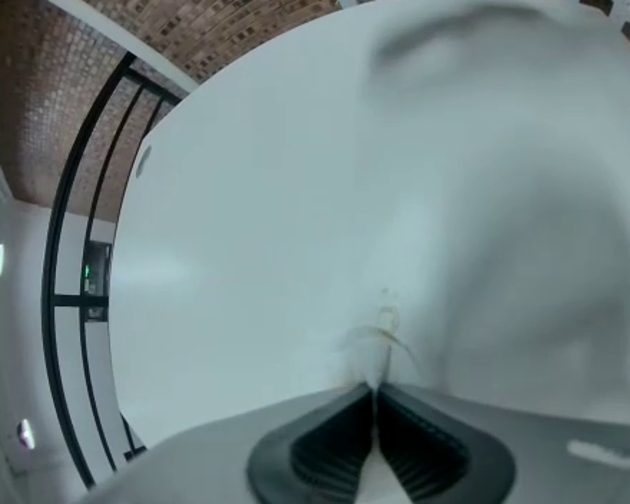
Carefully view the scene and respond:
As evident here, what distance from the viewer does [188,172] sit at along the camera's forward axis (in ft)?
0.811

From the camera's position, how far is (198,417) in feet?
0.616

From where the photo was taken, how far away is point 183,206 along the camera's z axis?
0.780ft

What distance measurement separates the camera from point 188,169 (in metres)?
0.249

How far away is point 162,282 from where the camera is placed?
23.8cm
